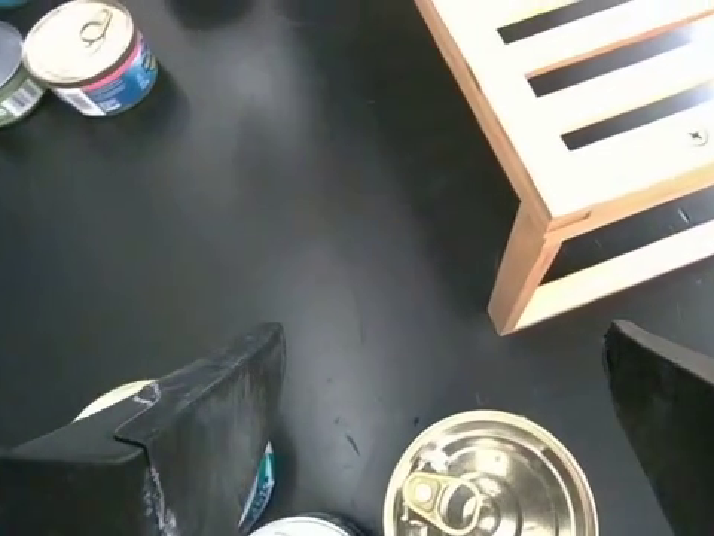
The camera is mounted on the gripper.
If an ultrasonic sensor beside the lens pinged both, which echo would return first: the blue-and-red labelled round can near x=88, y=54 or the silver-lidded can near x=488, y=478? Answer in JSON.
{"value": "the silver-lidded can"}

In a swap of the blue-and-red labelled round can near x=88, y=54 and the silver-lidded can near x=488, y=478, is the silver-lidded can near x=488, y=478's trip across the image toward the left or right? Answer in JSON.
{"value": "left"}

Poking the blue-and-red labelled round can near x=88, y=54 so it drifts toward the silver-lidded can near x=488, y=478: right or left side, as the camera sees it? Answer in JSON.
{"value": "left"}

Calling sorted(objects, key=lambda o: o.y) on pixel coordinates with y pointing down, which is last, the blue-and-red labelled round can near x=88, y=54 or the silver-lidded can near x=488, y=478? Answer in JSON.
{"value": "the silver-lidded can"}

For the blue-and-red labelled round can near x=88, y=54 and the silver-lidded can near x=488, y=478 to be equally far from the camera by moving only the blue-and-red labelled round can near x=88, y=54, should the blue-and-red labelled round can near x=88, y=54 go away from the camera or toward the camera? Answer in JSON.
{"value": "toward the camera"}

